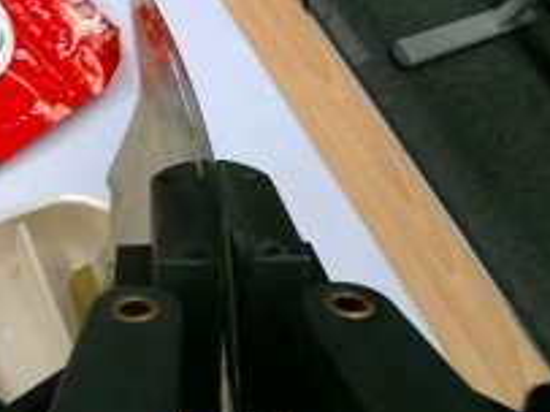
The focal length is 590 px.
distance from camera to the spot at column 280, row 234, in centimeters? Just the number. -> 8.6
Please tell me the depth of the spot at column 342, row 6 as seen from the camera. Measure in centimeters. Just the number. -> 145.2
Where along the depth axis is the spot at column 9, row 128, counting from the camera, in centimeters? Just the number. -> 26.0
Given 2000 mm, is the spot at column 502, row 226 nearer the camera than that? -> yes
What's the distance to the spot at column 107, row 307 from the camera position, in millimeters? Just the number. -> 69
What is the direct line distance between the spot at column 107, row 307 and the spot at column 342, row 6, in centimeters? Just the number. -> 147.9
